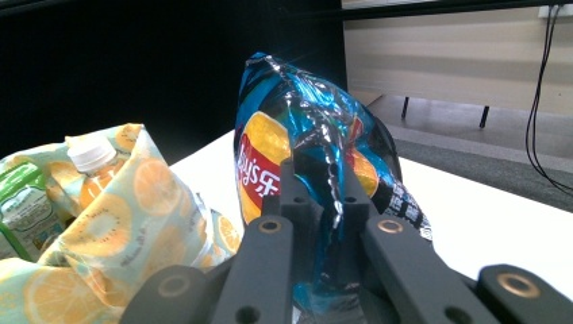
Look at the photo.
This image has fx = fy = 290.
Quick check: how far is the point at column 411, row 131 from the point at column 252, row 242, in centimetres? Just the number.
177.4
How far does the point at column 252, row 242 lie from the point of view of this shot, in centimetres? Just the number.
6.5
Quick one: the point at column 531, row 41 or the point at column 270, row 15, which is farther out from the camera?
point at column 270, row 15
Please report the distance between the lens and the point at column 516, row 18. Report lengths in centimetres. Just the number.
102.2
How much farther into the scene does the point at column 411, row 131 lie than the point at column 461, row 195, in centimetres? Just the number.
134.9
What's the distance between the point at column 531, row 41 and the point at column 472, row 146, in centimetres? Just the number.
53.1
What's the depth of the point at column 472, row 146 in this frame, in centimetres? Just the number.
142.6
